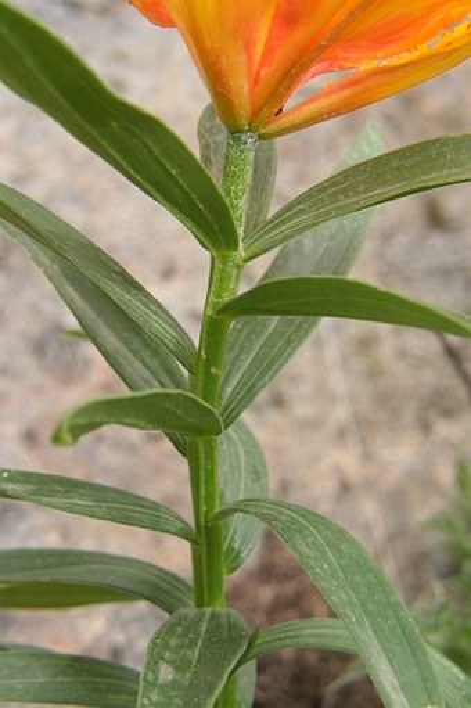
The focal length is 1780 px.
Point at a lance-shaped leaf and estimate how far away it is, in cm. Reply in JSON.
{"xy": [294, 259], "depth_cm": 45.4}
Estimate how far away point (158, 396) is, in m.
0.349
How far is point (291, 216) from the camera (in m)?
0.385
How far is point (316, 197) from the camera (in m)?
0.384
